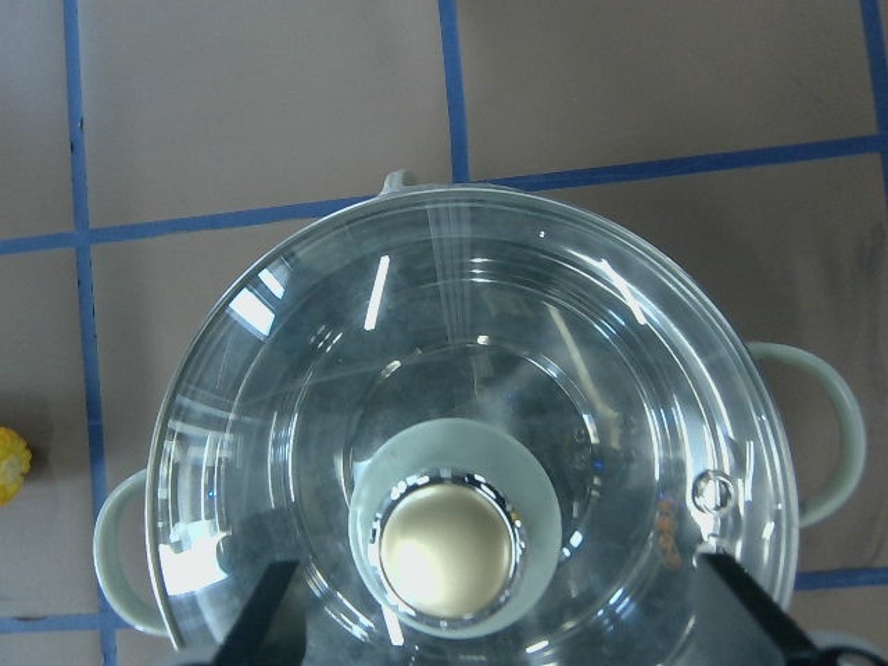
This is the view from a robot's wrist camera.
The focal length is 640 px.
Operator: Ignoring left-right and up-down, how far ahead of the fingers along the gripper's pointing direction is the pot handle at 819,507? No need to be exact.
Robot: ~8 cm
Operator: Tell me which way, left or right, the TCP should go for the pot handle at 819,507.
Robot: right
